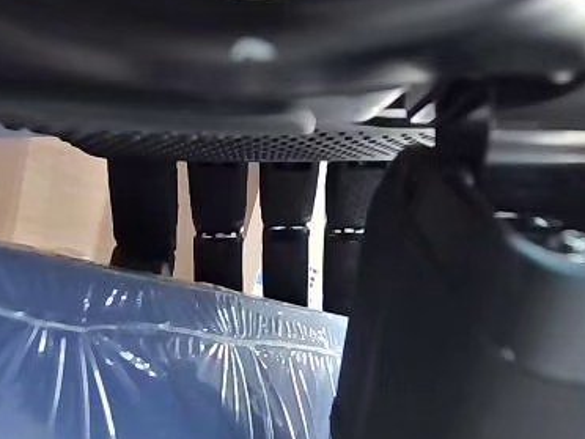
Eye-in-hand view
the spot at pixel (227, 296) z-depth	10 cm.
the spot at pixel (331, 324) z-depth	12 cm.
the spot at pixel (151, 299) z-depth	8 cm.
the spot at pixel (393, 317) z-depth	6 cm.
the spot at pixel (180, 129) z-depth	6 cm.
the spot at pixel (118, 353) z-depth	7 cm.
